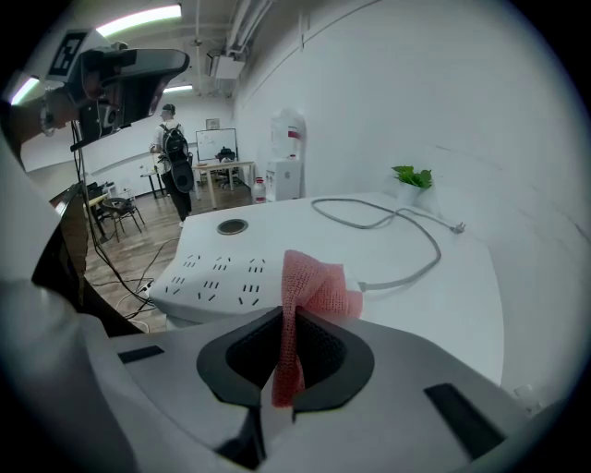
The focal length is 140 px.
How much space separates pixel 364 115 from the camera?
633 millimetres

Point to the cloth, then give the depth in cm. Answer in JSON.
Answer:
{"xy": [312, 285], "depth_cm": 11.4}

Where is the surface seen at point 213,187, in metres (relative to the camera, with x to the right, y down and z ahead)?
(-2.385, -1.525, 3.664)

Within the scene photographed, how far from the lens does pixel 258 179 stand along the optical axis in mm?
2114

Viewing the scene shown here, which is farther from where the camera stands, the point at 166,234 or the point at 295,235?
the point at 166,234

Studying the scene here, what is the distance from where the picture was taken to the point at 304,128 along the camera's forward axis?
3.675 ft

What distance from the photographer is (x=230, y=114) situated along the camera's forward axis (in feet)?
11.064

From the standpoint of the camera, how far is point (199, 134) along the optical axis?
295.8 centimetres

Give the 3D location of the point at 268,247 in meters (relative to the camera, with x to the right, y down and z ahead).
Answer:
(-0.046, 0.015, 0.240)

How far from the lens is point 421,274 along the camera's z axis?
19.1 cm

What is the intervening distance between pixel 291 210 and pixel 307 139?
44.13 inches

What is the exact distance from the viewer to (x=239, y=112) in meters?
2.767

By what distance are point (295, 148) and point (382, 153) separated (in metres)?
0.864

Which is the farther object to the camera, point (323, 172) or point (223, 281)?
point (323, 172)

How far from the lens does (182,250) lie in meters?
0.212

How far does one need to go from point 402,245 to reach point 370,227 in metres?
0.086

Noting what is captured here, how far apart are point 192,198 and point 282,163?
2932 mm

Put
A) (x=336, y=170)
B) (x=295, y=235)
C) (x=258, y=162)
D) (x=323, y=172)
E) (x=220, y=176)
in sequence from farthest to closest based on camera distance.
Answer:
1. (x=220, y=176)
2. (x=258, y=162)
3. (x=323, y=172)
4. (x=336, y=170)
5. (x=295, y=235)

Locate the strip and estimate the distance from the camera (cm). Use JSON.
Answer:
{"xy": [217, 276], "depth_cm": 13.9}
